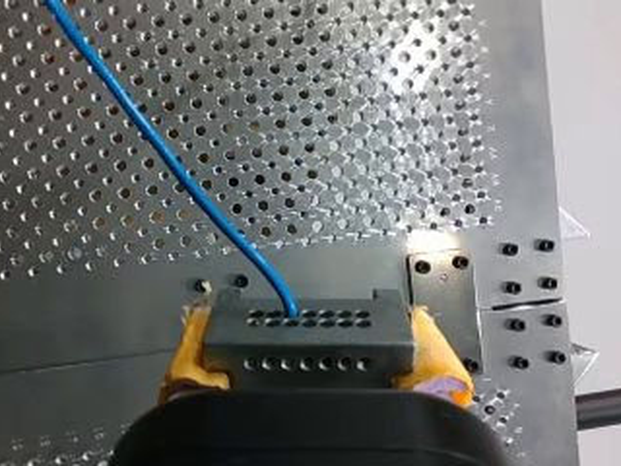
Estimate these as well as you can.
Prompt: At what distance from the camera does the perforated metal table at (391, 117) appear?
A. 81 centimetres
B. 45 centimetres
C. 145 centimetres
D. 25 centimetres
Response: B

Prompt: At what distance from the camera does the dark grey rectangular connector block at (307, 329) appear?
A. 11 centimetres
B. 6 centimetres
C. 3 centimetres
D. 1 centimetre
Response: A

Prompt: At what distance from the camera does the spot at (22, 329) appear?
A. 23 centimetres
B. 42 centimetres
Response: B

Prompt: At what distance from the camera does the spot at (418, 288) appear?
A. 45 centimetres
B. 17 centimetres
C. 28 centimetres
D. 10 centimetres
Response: A

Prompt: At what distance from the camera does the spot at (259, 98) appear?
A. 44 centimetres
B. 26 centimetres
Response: A

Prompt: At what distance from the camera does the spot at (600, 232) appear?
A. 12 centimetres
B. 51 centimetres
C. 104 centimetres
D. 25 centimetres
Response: B

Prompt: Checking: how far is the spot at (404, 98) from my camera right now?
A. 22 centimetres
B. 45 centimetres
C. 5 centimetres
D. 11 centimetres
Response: B

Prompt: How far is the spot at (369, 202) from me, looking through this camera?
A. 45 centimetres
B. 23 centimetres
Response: A

